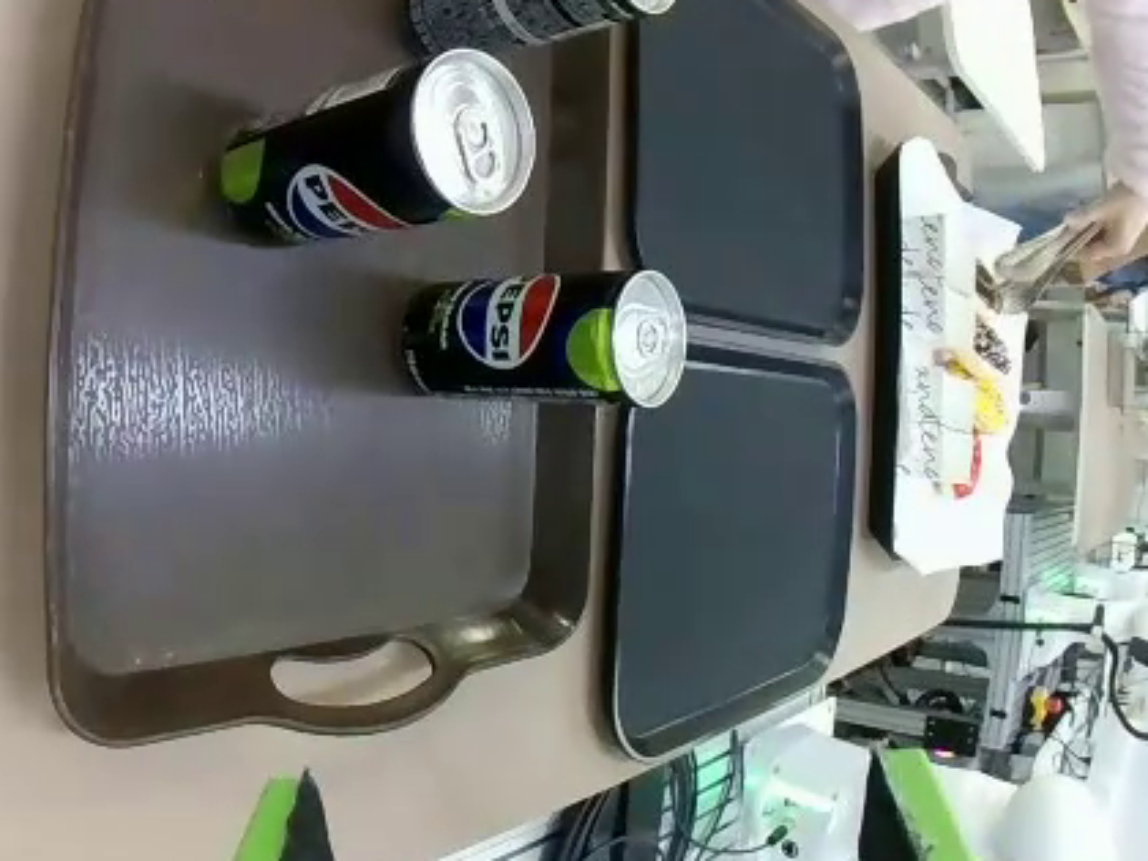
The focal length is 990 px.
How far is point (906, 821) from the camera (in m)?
0.116
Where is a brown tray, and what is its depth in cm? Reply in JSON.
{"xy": [263, 504], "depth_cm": 38.3}
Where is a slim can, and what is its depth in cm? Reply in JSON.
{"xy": [597, 337], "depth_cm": 34.9}
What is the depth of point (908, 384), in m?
0.820
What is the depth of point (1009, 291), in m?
1.011
